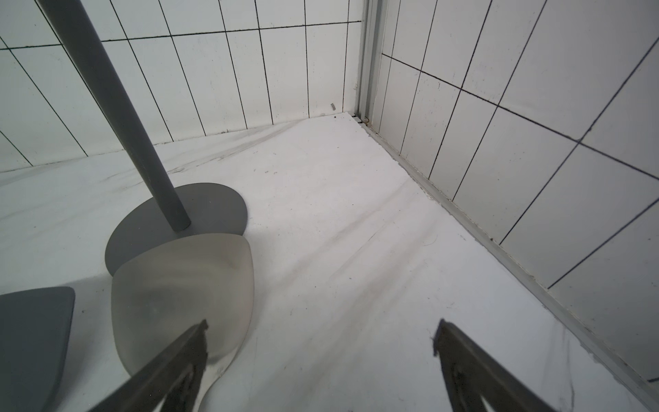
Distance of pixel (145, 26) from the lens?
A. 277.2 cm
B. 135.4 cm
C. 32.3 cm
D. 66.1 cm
C
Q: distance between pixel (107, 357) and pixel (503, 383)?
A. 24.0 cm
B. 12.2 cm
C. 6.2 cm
A
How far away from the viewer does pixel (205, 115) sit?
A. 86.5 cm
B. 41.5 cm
B
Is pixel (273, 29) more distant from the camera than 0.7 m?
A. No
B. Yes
A
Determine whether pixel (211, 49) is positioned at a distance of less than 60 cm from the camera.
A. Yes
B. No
A
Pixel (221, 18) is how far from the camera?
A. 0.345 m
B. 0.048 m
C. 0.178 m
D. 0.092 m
A
